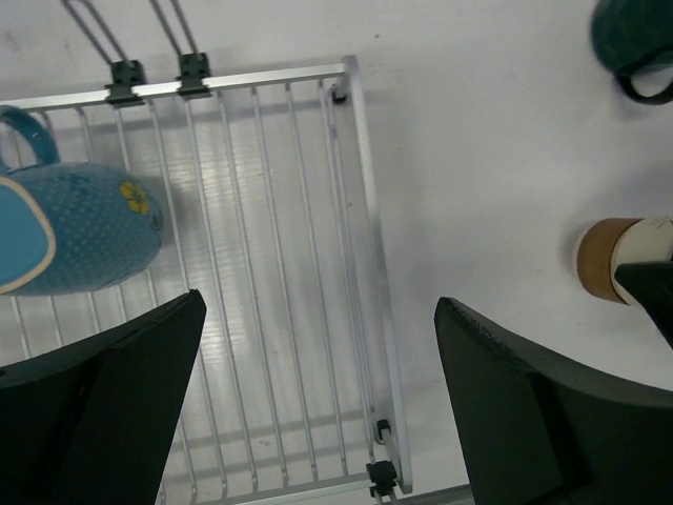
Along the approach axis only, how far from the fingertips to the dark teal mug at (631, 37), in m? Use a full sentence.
Measured along the approach axis, the fingertips are short of the dark teal mug at (631, 37) by 0.256 m.
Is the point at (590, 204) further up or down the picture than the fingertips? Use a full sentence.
In the picture, the point at (590, 204) appears further up.
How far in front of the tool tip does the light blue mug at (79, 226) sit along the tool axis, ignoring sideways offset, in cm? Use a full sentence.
The fingertips would draw level with the light blue mug at (79, 226) after a forward move of 5.6 cm.
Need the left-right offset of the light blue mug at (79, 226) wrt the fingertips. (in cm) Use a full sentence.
The TCP must translate sideways to align with the light blue mug at (79, 226), by 12.1 cm left.
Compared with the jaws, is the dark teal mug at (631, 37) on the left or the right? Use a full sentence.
Measured against the claw, the dark teal mug at (631, 37) lies right.
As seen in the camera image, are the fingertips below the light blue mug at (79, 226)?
Yes.
